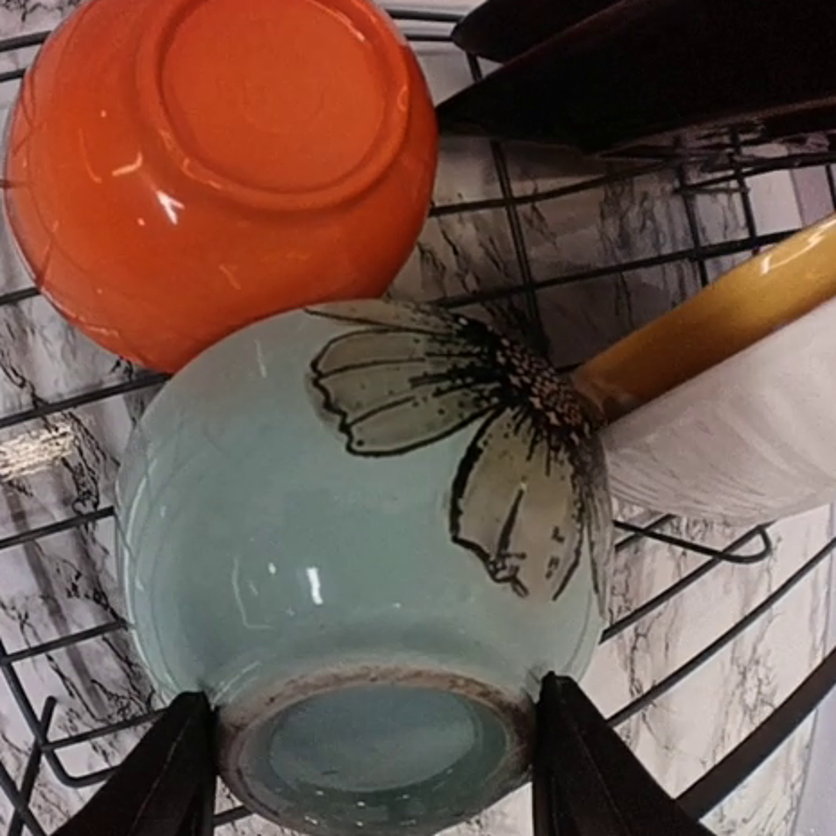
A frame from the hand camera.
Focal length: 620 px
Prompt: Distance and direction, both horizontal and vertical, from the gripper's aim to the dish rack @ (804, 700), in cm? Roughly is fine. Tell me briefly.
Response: I'd say 13 cm to the right and 5 cm down.

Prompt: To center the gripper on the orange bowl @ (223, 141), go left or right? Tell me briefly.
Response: I'm going with left.

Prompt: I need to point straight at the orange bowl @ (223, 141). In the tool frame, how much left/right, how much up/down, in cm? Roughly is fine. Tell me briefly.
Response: Shift 3 cm to the left and 8 cm up.

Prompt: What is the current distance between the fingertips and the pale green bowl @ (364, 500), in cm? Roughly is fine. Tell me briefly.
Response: Around 4 cm to the pale green bowl @ (364, 500).

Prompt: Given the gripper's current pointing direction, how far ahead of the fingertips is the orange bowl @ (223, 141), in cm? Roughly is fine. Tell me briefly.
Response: 6 cm.

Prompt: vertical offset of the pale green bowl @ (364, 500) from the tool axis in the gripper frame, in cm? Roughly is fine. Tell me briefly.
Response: Shift 4 cm up.

